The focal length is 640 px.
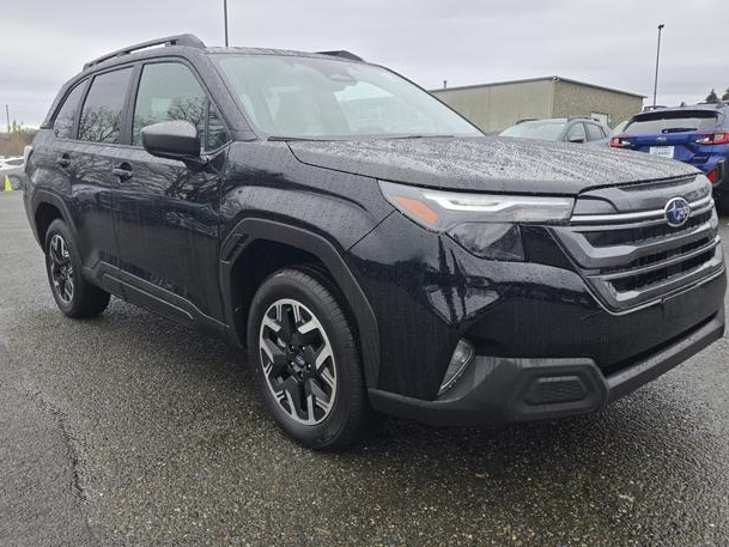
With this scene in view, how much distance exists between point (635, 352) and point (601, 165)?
69cm

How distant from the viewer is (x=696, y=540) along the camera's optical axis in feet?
6.82

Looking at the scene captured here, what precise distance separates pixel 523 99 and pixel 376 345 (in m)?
34.4

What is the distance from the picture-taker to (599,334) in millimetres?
2076

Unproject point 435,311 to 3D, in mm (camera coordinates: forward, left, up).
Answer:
(2071, -227, -124)

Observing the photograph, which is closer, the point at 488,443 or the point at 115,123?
the point at 488,443

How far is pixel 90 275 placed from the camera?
4.17m

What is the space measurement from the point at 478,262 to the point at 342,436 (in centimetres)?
95

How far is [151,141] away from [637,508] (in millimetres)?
2484

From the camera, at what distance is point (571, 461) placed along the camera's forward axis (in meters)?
2.60

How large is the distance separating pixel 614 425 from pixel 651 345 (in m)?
0.74

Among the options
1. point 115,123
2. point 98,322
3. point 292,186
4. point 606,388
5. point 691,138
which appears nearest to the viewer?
point 606,388

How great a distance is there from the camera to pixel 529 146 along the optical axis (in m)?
2.82

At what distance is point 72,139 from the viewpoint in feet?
14.3

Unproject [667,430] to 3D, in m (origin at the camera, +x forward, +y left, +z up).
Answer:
(2.83, -1.33, -0.69)

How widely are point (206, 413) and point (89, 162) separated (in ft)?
6.14

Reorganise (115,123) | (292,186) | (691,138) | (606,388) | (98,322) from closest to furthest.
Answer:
(606,388) < (292,186) < (115,123) < (98,322) < (691,138)

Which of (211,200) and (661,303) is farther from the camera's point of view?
(211,200)

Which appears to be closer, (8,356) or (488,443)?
(488,443)

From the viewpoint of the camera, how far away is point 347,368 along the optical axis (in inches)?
93.6

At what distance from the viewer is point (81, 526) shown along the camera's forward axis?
220 centimetres

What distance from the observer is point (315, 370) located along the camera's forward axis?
2.58 meters

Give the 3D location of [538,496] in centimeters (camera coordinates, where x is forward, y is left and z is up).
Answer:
(236, -64, -82)
